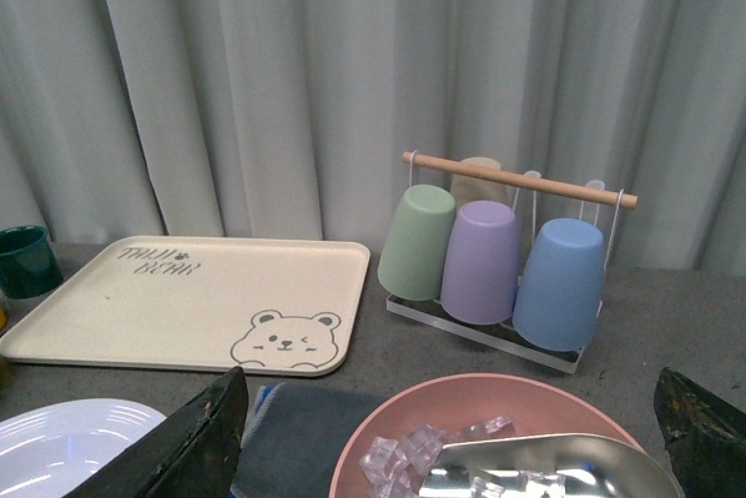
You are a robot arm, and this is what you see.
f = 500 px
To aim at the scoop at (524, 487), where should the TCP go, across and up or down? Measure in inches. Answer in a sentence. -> The gripper is lined up with the scoop at (524, 487) once it moves 2.6 in right and 7.5 in down.
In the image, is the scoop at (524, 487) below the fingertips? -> Yes.
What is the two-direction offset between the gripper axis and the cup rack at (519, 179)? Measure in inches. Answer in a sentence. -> The in-plane displacement from the gripper axis to the cup rack at (519, 179) amounts to 4.4 in right and 4.1 in down.
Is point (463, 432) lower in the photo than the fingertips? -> Yes.
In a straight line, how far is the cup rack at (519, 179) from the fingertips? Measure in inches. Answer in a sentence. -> The gap between the jaw tips and the cup rack at (519, 179) is about 17.0 in.
